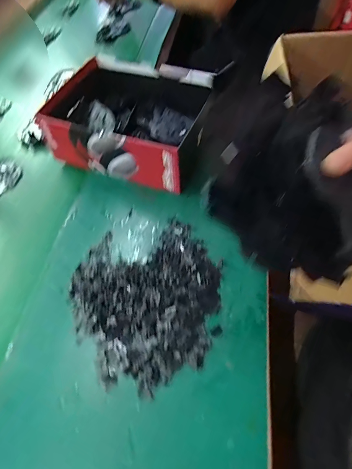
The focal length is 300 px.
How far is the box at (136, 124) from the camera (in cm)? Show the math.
Opposite edges: (38, 109), (198, 147)
True size ~ 27.8 cm
Apparent size = sqrt((198 - 38)**2 + (147 - 109)**2) = 164 px
Depth = focal length * true size / apparent size = 300 * 27.8 / 164 = 50.9 cm
